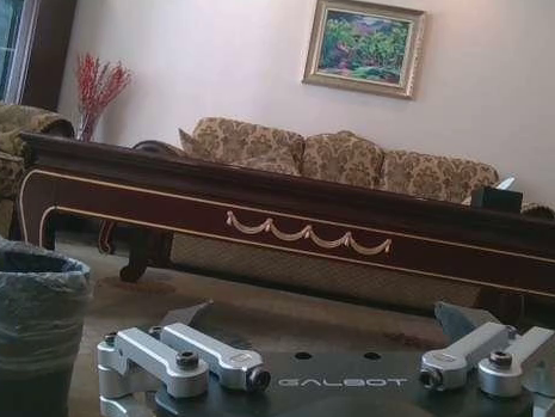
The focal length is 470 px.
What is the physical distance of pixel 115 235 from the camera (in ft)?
9.007

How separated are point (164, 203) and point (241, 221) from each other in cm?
22.4

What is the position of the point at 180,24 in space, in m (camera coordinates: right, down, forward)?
(-0.716, -1.370, 3.505)

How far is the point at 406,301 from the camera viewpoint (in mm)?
2353

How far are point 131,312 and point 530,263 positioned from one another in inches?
48.12

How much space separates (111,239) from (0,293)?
2.138m

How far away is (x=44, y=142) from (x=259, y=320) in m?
0.928

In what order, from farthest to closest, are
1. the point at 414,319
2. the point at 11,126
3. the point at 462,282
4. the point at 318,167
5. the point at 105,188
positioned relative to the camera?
the point at 318,167 → the point at 414,319 → the point at 11,126 → the point at 105,188 → the point at 462,282

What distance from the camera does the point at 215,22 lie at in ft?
11.402

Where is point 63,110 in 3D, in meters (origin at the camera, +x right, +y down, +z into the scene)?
(-1.587, -0.730, 3.556)

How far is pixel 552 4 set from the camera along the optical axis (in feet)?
10.502

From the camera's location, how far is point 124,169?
133.0cm

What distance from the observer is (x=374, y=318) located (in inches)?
83.87

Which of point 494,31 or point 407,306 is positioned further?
point 494,31

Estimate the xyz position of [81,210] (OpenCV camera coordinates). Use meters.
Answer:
(-0.549, 0.007, 1.346)

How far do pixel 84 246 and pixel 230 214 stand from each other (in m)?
1.814

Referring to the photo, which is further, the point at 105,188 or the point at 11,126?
the point at 11,126

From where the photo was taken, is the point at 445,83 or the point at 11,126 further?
the point at 445,83

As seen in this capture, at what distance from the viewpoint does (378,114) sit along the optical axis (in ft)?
10.921

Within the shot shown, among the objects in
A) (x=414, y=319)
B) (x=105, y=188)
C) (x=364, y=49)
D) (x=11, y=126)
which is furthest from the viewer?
(x=364, y=49)

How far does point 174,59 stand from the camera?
350.6 cm

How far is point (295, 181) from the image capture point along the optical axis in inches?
48.33

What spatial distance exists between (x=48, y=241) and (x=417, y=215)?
104.1 cm
